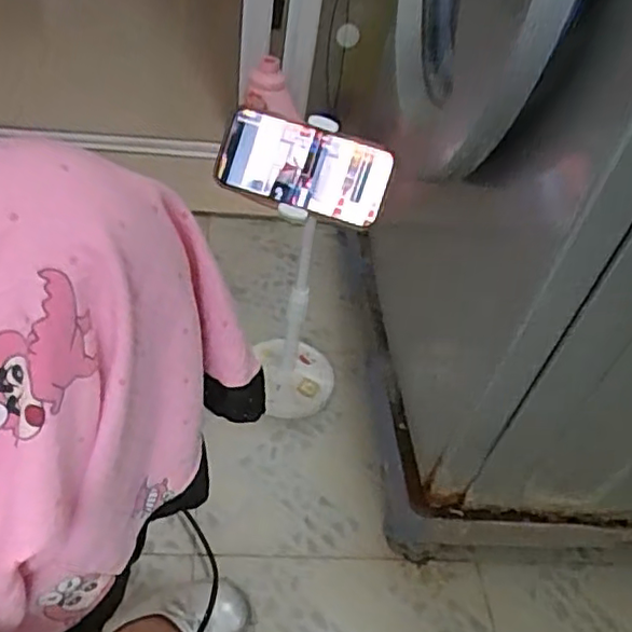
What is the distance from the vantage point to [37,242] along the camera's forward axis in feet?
0.854

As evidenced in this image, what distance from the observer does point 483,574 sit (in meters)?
0.697

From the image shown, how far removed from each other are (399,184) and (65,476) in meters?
0.827

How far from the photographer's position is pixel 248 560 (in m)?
0.668

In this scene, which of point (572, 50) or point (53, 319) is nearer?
point (53, 319)

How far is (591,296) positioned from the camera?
46.1 cm

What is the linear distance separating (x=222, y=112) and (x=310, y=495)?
1532 mm

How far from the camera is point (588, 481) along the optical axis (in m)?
0.613

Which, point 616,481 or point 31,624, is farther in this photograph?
point 616,481

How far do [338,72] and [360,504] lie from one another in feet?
2.485

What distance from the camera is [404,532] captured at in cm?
67.2

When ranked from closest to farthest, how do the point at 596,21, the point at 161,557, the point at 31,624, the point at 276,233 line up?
the point at 31,624
the point at 596,21
the point at 161,557
the point at 276,233

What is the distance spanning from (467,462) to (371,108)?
77.6 cm

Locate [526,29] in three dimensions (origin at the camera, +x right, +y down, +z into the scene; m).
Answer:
(0.122, -0.167, 0.412)

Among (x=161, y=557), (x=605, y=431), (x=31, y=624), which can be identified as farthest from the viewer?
(x=161, y=557)

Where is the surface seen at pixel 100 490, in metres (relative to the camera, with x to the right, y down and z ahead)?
(-0.108, 0.087, 0.322)

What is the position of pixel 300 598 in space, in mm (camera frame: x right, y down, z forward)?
(-16, 282, 649)

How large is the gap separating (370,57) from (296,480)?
680 mm

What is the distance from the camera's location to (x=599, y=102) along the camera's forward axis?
486 mm

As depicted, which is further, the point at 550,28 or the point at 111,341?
the point at 550,28

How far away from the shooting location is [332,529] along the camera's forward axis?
70.2 cm

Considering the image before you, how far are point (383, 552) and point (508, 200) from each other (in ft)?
1.685

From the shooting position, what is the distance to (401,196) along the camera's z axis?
3.415 feet
